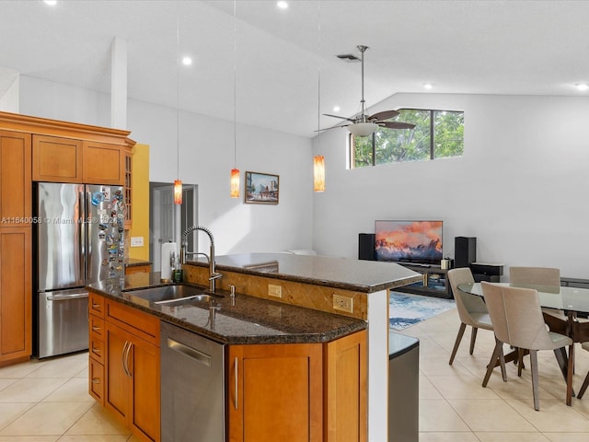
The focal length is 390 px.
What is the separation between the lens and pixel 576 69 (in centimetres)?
463

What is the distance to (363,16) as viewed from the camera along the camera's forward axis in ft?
13.4

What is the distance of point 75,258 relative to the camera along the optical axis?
3869mm

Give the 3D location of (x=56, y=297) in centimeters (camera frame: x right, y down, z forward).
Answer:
(-232, 75, 377)

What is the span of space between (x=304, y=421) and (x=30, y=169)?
3529 millimetres

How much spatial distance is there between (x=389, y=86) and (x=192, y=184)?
4.01m

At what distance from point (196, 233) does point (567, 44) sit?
5.93 m

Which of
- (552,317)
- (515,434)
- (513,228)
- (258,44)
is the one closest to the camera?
(515,434)

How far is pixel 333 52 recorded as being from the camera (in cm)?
541

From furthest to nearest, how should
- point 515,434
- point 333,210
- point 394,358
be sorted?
point 333,210
point 515,434
point 394,358

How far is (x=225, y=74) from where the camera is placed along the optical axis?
5.88 metres

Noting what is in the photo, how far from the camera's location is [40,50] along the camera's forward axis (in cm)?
455

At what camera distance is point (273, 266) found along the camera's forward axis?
2.56 m

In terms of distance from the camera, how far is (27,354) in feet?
12.2

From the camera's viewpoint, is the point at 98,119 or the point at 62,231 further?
the point at 98,119

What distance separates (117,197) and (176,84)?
256 cm

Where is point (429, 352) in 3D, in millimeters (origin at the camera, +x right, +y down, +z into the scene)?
(1423, 1384, 4070)

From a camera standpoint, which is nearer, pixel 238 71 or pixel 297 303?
pixel 297 303

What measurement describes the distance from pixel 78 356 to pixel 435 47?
5.25m

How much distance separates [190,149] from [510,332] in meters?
5.69

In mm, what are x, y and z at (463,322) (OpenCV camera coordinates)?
(1602, 964, 3658)

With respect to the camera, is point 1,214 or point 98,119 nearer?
point 1,214

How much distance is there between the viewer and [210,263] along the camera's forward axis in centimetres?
258
